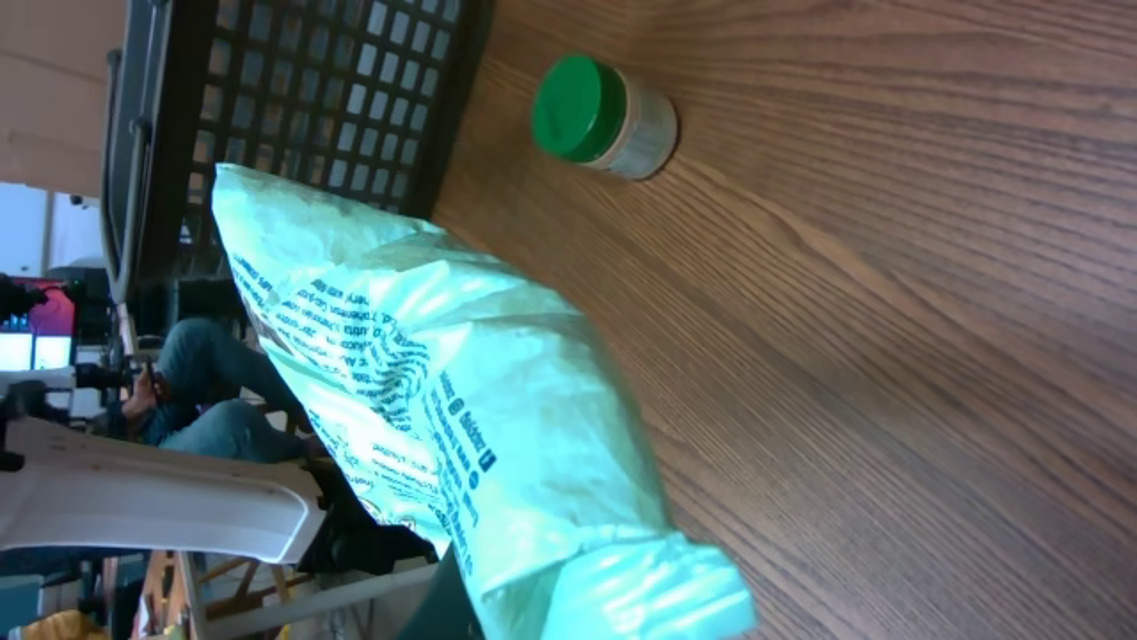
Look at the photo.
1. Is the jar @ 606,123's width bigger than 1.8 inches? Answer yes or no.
Yes.
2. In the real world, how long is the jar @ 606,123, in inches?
4 inches.
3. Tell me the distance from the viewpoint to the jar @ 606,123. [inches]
14 inches.
